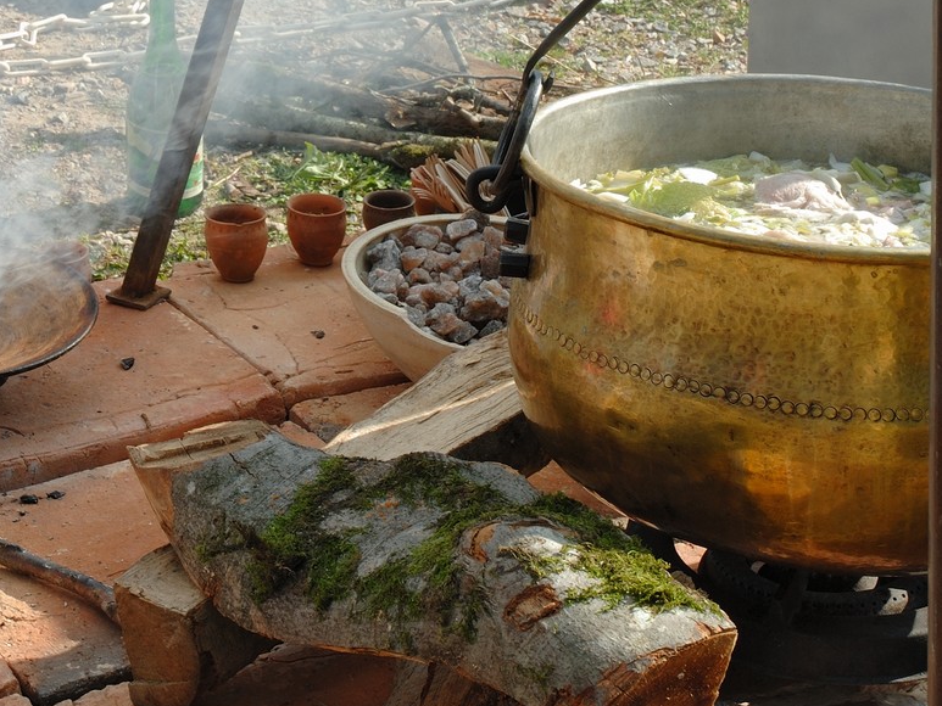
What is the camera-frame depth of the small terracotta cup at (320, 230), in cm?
363.7
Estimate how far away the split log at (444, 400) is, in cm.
261.9
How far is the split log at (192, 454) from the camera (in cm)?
237.3
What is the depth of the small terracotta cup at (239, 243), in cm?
354.3
